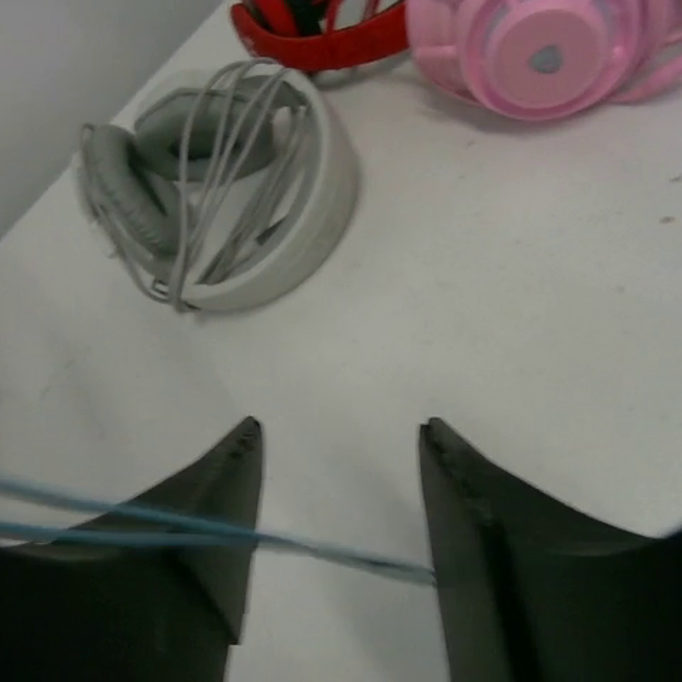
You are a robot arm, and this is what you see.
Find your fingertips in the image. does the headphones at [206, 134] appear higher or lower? higher
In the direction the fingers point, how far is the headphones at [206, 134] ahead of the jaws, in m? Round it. 0.32 m
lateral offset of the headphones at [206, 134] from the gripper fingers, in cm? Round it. 10 cm left
